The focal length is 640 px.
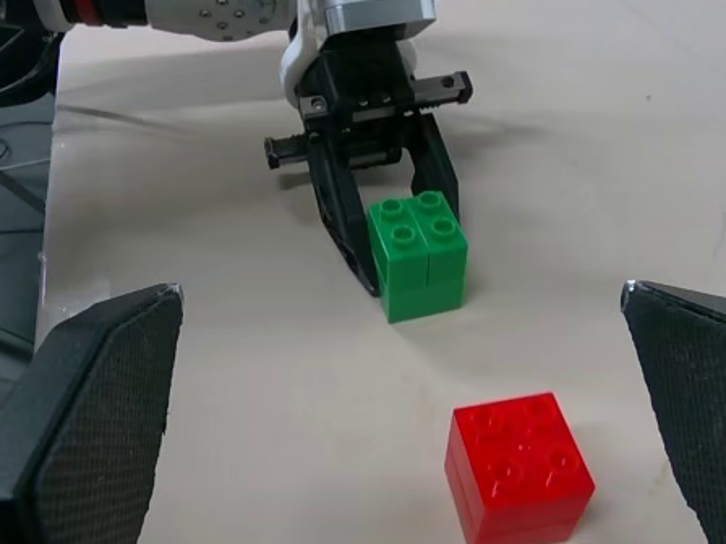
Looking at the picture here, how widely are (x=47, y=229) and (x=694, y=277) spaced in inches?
11.18

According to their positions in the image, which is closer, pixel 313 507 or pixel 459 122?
pixel 313 507

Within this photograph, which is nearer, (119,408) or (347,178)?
(119,408)

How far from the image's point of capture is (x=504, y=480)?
0.544 ft

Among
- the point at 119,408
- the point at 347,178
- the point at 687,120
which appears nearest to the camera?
the point at 119,408

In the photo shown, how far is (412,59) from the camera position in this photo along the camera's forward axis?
0.947ft

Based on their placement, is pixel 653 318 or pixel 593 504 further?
pixel 593 504

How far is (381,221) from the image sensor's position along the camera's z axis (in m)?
0.237

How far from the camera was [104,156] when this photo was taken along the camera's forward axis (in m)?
0.332

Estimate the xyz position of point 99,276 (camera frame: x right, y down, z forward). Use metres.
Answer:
(-0.113, 0.002, 0.273)

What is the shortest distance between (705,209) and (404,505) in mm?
194

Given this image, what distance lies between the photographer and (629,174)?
30.8 cm

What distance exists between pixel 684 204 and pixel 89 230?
27.2cm

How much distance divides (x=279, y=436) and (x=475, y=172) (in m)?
0.163

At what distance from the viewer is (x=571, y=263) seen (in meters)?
0.270

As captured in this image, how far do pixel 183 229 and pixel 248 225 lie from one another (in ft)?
0.098

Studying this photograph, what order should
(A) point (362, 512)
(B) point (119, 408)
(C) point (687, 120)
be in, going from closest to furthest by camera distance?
1. (B) point (119, 408)
2. (A) point (362, 512)
3. (C) point (687, 120)

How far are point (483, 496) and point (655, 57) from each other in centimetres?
32.7

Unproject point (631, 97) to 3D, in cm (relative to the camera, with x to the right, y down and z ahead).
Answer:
(14.9, -9.7, 35.5)

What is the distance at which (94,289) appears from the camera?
0.268m

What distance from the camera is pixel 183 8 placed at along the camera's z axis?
29.2 cm

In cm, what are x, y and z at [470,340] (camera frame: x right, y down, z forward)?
(4.0, 2.5, 24.3)

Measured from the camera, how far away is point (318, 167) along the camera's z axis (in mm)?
271
